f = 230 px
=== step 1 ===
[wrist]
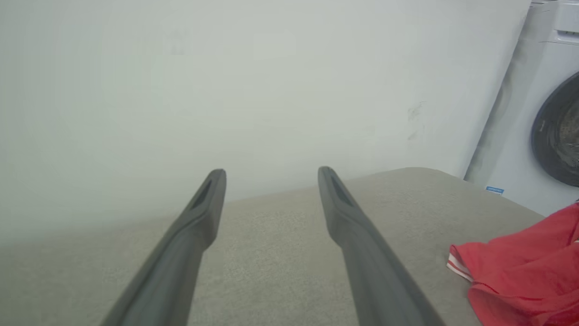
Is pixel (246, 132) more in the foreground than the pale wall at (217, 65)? no
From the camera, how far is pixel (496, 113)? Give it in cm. 94.9
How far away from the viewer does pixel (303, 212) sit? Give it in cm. 40.0
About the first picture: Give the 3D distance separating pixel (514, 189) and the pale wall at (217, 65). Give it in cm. 126.6
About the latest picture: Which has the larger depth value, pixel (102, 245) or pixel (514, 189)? pixel (514, 189)
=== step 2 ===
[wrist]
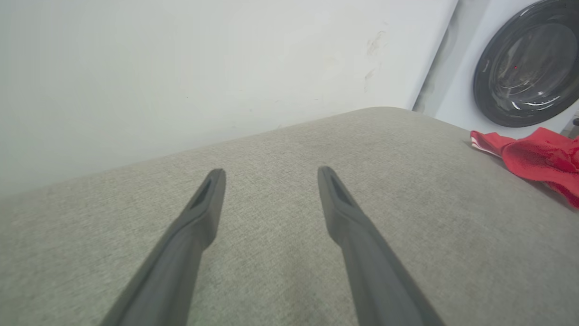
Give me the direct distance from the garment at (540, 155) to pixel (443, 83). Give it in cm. 72.3
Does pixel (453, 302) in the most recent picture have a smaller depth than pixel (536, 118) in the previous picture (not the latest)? yes
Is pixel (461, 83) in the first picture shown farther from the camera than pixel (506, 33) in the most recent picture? yes
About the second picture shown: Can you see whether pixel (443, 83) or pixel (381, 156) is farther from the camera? pixel (443, 83)
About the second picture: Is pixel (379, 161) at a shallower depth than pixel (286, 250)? no
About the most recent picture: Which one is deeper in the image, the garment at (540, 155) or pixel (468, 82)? pixel (468, 82)
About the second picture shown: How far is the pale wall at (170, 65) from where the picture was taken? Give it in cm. 35.2
